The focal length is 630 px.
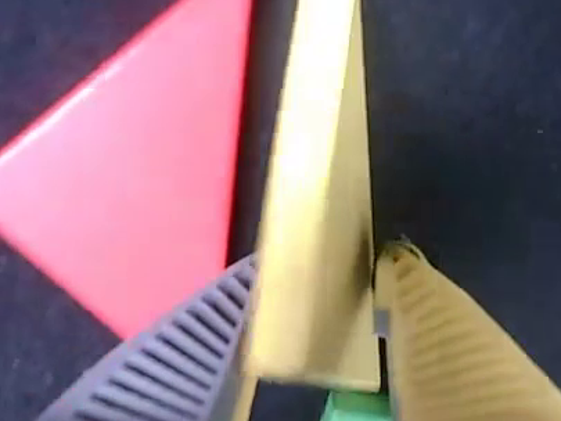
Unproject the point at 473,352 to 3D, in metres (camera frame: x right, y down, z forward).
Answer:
(0.029, 0.022, 0.096)

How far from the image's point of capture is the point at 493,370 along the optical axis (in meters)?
0.09

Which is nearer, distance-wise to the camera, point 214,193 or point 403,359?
point 403,359

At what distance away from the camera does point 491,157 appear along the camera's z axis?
4.54 inches

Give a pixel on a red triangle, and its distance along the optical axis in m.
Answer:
[135, 193], 0.119 m

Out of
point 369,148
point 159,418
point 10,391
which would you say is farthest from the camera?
point 10,391

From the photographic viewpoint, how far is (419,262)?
120 millimetres

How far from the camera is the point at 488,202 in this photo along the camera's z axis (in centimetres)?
12.0

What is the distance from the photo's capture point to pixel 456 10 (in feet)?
0.33

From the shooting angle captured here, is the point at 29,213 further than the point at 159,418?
Yes

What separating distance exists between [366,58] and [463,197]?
0.03 metres

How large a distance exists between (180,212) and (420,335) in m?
0.05

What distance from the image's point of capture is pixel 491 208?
121 mm

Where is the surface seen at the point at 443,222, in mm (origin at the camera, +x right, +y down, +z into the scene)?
(32, 2, 123)

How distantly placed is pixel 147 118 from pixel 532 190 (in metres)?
0.07

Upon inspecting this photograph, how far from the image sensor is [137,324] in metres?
0.13

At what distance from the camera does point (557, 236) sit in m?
0.12

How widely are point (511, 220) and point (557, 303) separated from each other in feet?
0.08
